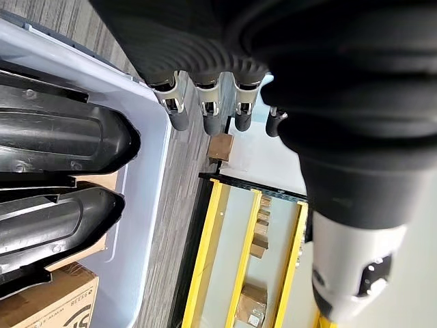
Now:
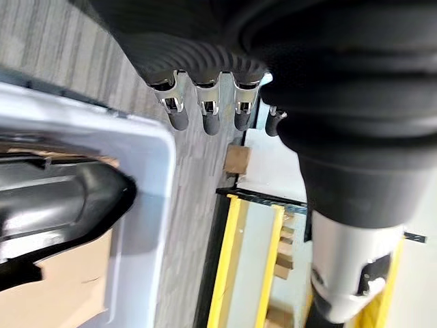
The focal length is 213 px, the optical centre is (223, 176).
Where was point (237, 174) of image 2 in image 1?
[219, 160]
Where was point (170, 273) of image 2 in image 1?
[153, 248]
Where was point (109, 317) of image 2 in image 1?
[111, 256]
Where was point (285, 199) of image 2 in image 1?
[264, 185]
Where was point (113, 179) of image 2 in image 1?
[122, 130]
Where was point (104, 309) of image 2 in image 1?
[105, 247]
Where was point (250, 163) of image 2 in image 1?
[233, 150]
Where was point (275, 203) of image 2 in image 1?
[254, 188]
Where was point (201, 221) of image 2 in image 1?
[184, 201]
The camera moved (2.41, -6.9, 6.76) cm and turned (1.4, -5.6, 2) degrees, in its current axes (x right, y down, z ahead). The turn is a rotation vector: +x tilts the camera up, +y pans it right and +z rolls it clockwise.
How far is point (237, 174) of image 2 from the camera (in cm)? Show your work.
In image 1: (219, 160)
Lens distortion: small
Corrected for the turn = (219, 160) rotated by (-1.4, 5.6, -2) degrees = (239, 165)
Shift in y = 165 - 174 = -9 px, too small to triangulate
Depth: about 162.9 cm
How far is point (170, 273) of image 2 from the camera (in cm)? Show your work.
In image 1: (153, 248)
Lens distortion: small
Corrected for the turn = (153, 248) rotated by (-1.4, 5.6, -2) degrees = (177, 254)
Shift in y = 254 - 273 = -19 px
Pixels from centre = 254 - 176 = 78 px
Depth = (focal length * move down - pixels from centre * move ahead) / shift = (213 * (-6.9) - 78 * 6.76) / (-19) = (-1469.7 - 527.28) / (-19) = -1996.98 / (-19) = 105.1 cm
